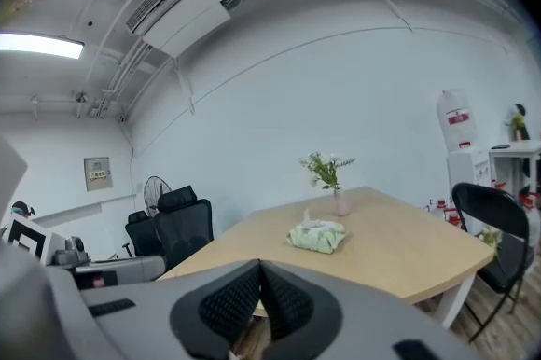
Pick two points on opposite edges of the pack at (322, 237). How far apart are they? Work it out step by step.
Real size ≈ 14.4 cm
Opposite edges: (295, 226), (339, 244)
Size in the image = sqrt((339 - 295)^2 + (244 - 226)^2) = 48 px
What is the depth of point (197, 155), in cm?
149.6
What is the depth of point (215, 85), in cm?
129.1
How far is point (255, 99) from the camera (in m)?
1.168
